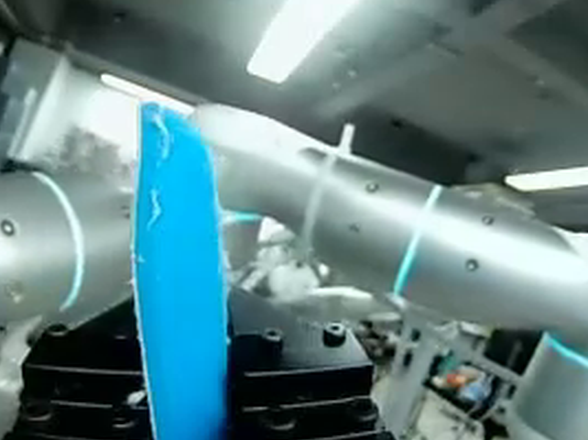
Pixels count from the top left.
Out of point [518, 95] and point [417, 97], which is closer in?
Point [518, 95].
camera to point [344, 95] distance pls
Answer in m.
About 3.60 m.
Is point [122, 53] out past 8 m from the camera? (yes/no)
No.
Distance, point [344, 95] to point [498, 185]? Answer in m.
About 1.96 m.
